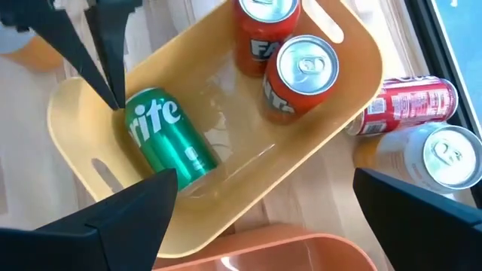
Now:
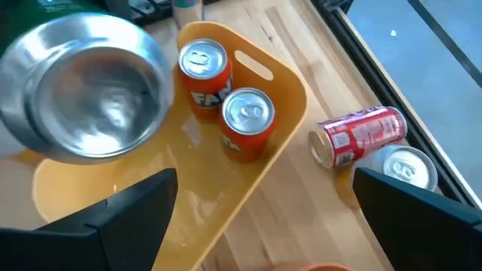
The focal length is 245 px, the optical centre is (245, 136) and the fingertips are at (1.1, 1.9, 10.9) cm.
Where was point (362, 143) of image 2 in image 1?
[399, 114]
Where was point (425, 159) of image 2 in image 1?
[476, 145]
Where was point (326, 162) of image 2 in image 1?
[352, 128]
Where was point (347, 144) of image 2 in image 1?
[382, 112]
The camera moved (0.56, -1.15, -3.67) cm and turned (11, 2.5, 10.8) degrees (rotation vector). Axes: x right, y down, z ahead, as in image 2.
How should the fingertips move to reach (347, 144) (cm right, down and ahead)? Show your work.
Match in image 1: (382, 112)
Lens distortion: small
Corrected for the turn = (382, 112) rotated by (-11, -2.5, -10.8) degrees = (365, 135)
Disparity in x = 365 - 347 = 18 px
Pixels from centre = 365 - 245 = 120 px
Depth = (focal length * move right - pixels from centre * move ahead) / disparity = (245 * 0.56 - 120 * (-3.67)) / 18 = (137.2 - (-440.4)) / 18 = 577.6 / 18 = 32.1 cm
Right of the camera = (x - centre x) * depth / focal length = (347 - 245) * 32.1 / 245 = 13.4 cm
Down from the camera = (y - centre y) * depth / focal length = (144 - 136) * 32.1 / 245 = 1.0 cm
From the fingertips = (right, down, depth) - fingertips = (13.4, 1.0, 32.1) - (1.1, 1.9, 10.9) = (12.3, -0.9, 21.2) cm
If I closed now, would that point be between the fingertips? no
